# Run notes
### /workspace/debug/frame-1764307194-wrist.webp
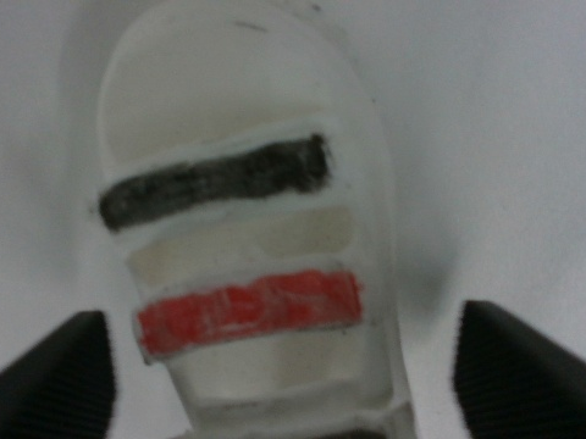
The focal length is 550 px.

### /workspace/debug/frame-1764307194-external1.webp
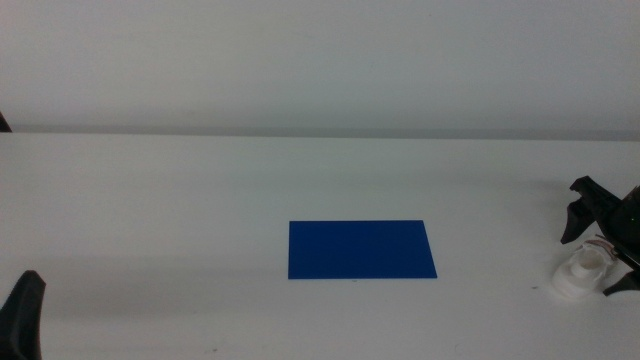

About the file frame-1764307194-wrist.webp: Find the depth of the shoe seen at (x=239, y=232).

The depth is 88 millimeters.

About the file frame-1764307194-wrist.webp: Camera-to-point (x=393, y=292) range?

129 millimeters or so.

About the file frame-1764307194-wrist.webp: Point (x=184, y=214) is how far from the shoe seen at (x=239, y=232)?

Estimated: 9 millimeters.

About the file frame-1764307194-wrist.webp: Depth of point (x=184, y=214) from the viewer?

Close to 89 millimeters.

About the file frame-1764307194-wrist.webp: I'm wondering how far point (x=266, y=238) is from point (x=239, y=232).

approx 4 millimeters

